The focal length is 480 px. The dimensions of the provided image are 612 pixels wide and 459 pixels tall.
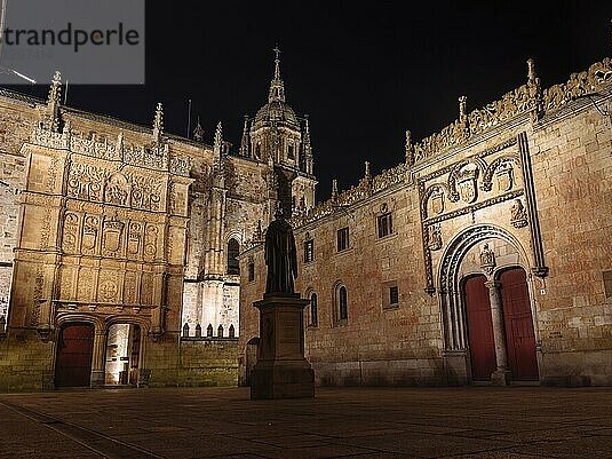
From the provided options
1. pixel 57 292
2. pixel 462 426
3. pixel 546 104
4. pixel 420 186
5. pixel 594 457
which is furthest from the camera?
pixel 57 292

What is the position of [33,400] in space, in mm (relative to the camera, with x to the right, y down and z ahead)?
(-7152, 4480, 12874)

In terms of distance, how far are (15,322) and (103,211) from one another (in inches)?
299

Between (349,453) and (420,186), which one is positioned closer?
(349,453)

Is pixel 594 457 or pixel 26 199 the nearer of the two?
pixel 594 457

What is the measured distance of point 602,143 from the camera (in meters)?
12.2

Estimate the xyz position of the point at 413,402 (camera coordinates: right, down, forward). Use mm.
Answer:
(1770, 2841, 7931)

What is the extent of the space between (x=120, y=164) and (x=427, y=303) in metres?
21.6

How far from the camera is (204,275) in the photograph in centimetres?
3475

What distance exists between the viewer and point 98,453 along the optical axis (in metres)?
3.16

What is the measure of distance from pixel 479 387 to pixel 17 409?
38.3 ft

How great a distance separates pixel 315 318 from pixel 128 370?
1583cm

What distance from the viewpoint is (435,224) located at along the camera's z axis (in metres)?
16.9

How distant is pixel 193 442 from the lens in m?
3.64

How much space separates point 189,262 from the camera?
36.0 meters

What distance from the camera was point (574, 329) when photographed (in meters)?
12.2

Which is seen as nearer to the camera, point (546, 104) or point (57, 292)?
point (546, 104)

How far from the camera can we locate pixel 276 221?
12604mm

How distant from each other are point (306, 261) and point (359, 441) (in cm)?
2075

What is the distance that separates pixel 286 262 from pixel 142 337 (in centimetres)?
1973

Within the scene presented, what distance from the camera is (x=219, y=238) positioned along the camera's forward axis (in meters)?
36.2

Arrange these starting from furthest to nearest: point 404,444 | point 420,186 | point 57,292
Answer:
point 57,292, point 420,186, point 404,444

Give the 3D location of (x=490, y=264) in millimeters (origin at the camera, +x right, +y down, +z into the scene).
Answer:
(5841, 1124, 15236)
